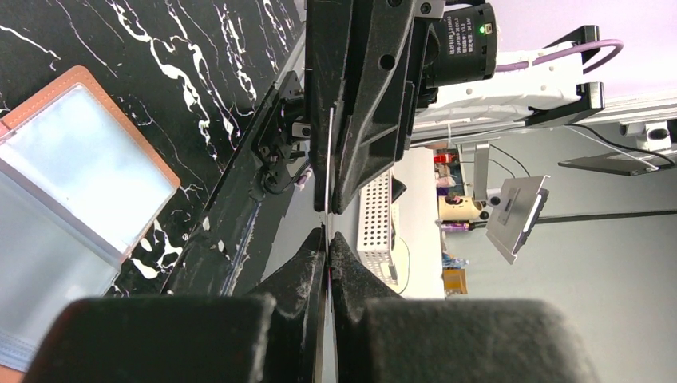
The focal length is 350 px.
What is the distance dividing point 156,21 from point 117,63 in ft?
0.211

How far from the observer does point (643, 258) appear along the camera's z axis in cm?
253.3

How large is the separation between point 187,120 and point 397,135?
0.202 meters

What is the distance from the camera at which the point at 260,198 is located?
426 mm

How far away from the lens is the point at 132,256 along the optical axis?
243 mm

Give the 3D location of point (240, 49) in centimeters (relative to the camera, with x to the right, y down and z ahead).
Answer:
(-11.0, -17.5, 41.4)

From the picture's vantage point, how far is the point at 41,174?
182 millimetres

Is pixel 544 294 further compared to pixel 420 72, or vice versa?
pixel 544 294

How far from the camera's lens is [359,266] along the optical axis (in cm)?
10.1

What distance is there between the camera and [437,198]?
3.067 meters

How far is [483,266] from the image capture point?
9.102ft

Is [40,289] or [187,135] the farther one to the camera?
[187,135]

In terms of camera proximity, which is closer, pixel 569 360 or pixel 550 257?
pixel 569 360

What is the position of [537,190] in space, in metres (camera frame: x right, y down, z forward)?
(0.426, -0.010, 0.711)

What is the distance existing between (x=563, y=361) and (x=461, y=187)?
347.8 centimetres

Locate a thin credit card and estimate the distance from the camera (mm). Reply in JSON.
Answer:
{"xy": [329, 159], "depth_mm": 161}

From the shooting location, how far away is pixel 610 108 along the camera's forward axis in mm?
682

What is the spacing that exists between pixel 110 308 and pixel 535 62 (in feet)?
1.426
